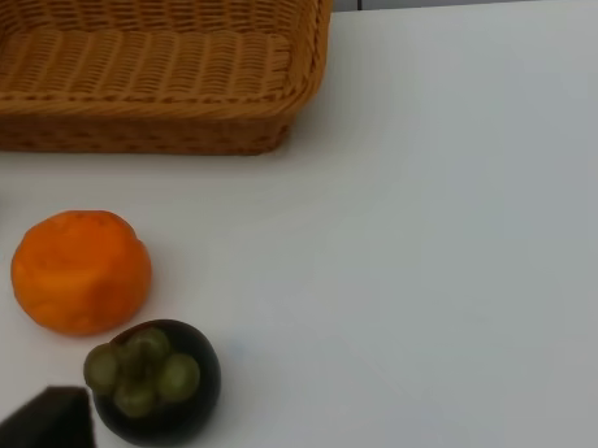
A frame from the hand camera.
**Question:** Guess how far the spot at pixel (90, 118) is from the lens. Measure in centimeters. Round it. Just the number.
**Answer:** 50

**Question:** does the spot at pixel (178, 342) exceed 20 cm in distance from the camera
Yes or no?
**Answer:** yes

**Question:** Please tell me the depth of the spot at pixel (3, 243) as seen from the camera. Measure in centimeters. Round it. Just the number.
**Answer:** 52

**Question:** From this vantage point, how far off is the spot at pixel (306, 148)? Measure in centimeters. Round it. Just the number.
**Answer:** 56

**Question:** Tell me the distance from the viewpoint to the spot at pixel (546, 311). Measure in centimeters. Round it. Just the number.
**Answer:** 44

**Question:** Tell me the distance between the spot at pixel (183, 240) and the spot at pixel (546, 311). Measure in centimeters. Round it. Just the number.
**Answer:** 23

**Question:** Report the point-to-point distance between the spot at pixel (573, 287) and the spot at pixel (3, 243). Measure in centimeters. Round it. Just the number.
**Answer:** 36

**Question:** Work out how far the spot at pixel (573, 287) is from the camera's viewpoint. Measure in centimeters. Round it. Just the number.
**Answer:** 45

